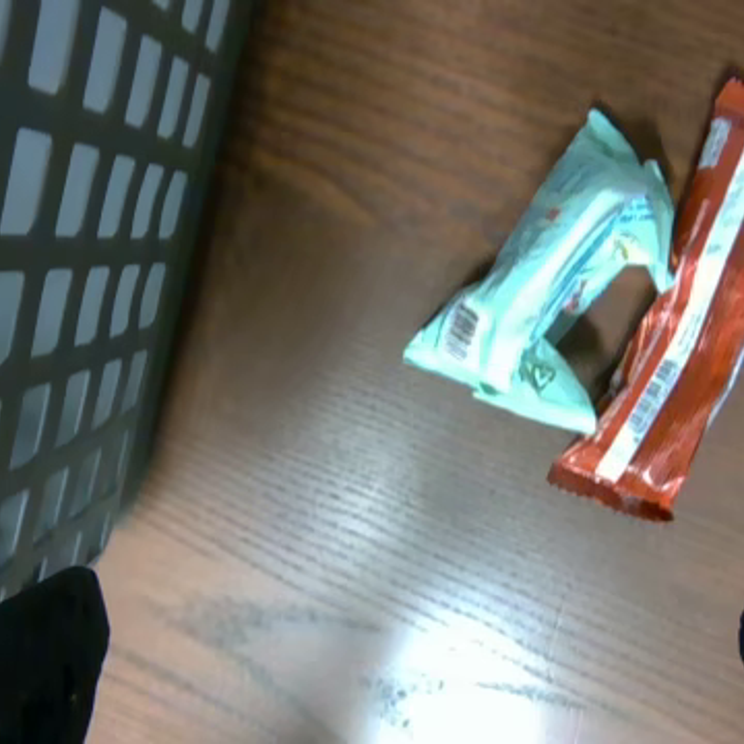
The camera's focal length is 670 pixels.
Where do I need to move, side to side and up and down, to be pointing at the green packet near column 594, row 224?
[A] left by 63 mm; up by 15 mm
[B] right by 63 mm; up by 15 mm
Answer:
B
Say how far the tool tip is from the barcode near column 466, row 319.
[A] 174 mm
[B] 255 mm
Answer:
A
Measured only along the gripper's pointing direction, how far away from the fingertips is the green packet near column 594, row 224?
[A] 167 mm
[B] 302 mm
Answer:
A
